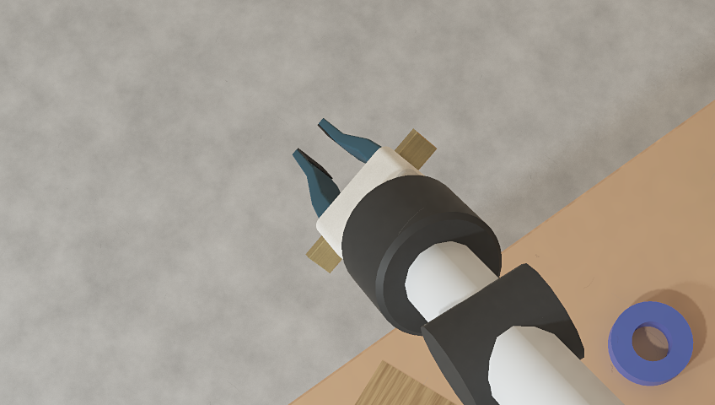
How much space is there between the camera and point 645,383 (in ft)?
4.014

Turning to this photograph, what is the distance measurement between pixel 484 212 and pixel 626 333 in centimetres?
94.4

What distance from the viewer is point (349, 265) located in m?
0.832

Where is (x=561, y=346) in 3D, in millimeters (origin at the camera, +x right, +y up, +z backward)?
(94, -66, -713)

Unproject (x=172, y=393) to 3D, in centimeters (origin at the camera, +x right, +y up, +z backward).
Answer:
(-25.1, -25.9, -210.2)

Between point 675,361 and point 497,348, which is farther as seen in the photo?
point 675,361

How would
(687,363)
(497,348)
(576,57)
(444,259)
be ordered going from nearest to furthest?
(497,348), (444,259), (687,363), (576,57)

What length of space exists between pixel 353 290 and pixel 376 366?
895 millimetres

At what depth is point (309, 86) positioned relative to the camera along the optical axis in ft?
7.293

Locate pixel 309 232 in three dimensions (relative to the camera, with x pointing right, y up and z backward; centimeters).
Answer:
(-6.8, -4.2, -216.2)

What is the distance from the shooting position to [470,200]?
7.119 ft

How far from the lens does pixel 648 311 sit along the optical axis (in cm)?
123.0

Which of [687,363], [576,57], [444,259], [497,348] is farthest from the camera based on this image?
[576,57]

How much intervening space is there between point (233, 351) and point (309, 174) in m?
1.217

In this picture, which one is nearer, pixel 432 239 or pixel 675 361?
pixel 432 239

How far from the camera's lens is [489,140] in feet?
7.198

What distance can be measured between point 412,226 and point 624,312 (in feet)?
1.587

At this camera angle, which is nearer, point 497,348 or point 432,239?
point 497,348

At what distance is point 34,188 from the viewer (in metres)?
2.188

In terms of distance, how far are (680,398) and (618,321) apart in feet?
0.258

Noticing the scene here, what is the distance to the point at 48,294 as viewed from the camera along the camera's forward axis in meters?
2.144

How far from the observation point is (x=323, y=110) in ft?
7.257

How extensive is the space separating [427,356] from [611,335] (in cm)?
14.8
